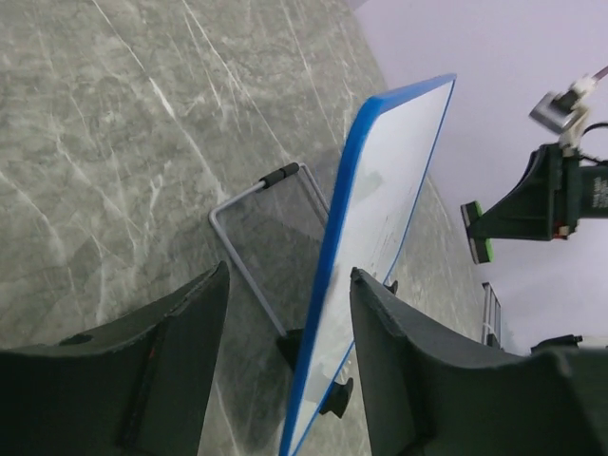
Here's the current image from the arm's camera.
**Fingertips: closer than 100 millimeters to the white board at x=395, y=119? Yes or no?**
yes

